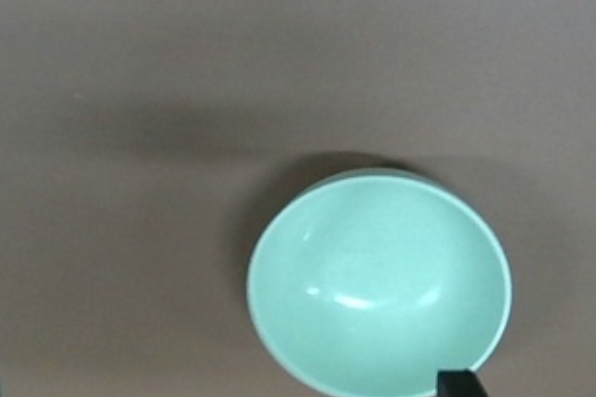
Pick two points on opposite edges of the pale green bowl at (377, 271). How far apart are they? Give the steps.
Actual size ≈ 13.3 cm
Edge pixels: (294, 375), (464, 205)
Apparent size = √((464 - 294)² + (375 - 205)²) = 240 px
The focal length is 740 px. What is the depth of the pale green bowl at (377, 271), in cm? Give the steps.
Distance from the camera = focal length · actual size / apparent size = 740 · 13.3 / 240 = 41.0 cm
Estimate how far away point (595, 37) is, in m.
0.378
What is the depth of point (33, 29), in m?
0.415
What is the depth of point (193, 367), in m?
0.474
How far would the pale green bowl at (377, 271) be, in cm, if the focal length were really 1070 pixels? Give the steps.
Distance from the camera = focal length · actual size / apparent size = 1070 · 13.3 / 240 = 59.3 cm
